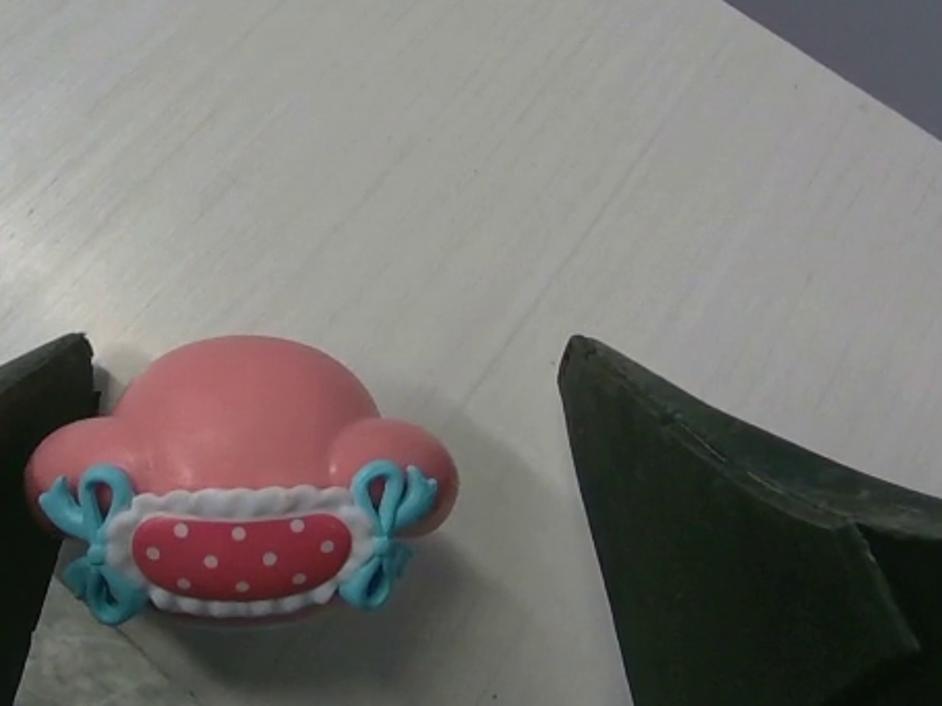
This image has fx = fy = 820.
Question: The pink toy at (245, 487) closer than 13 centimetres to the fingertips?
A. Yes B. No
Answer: A.

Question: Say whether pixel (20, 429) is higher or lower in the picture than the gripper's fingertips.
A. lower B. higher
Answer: A.

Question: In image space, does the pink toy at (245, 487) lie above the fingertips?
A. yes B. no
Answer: B.

